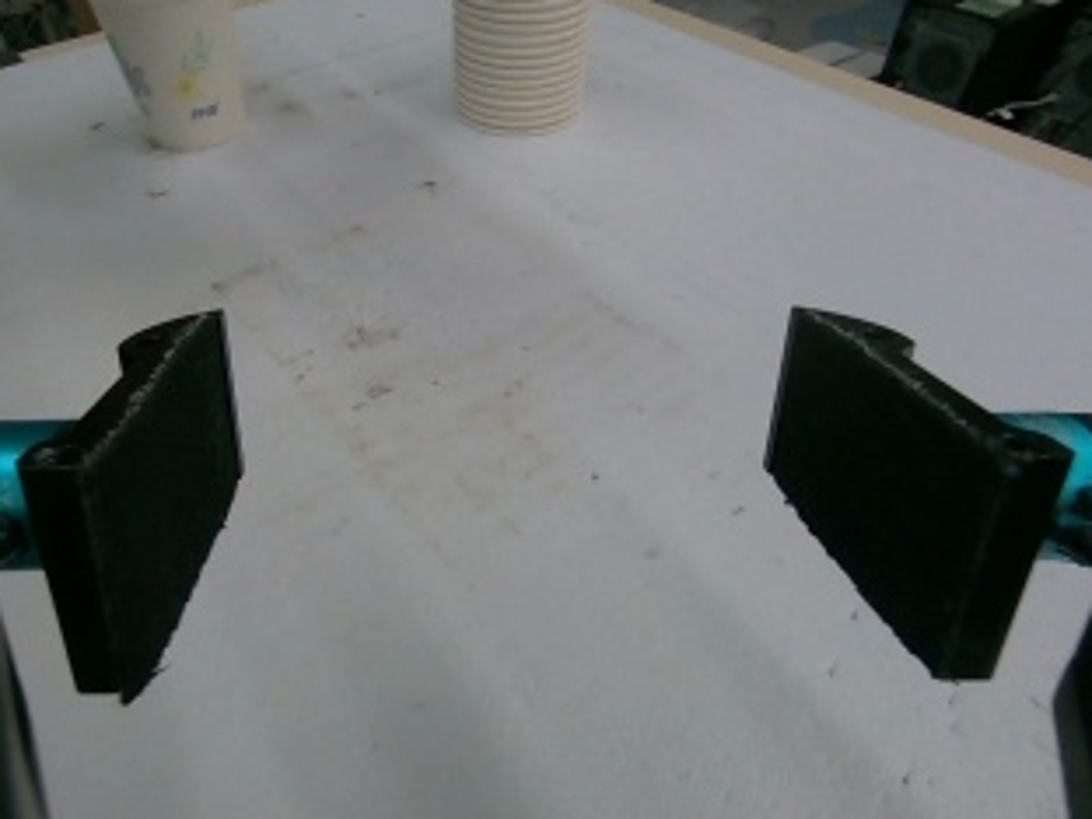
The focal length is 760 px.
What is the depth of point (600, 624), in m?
0.209
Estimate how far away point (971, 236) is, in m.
0.331
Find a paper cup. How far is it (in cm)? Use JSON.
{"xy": [162, 15], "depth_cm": 36.0}
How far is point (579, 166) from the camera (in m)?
0.385
